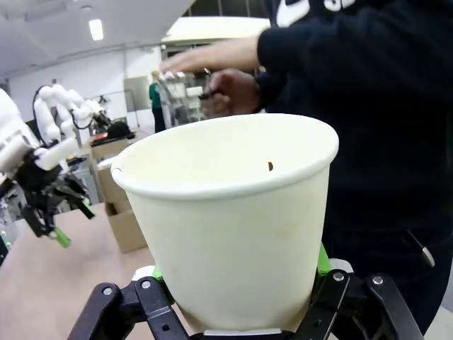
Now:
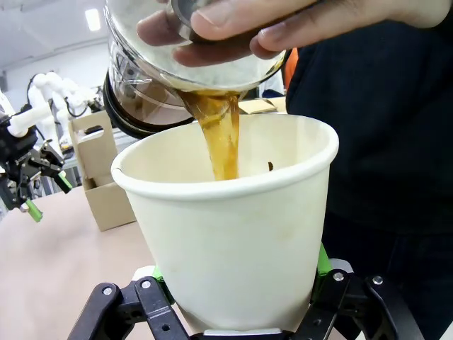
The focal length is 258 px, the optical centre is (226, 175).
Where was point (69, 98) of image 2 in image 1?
[75, 111]
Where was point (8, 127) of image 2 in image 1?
[37, 161]
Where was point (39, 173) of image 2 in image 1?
[64, 201]
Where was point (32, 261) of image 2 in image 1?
[56, 282]
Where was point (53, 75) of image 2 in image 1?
[58, 87]
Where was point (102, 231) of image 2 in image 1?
[124, 254]
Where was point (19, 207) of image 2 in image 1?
[47, 235]
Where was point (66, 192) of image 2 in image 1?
[89, 217]
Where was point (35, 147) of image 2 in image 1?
[60, 177]
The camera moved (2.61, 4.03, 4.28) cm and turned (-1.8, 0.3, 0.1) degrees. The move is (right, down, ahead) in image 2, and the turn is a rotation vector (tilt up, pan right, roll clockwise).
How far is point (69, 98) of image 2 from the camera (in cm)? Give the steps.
Match in image 1: (75, 111)
Lens distortion: too large to triangulate
Depth ≈ 192.8 cm
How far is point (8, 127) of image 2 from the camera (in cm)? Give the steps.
Match in image 1: (37, 161)
Lens distortion: too large to triangulate
Depth ≈ 28.7 cm
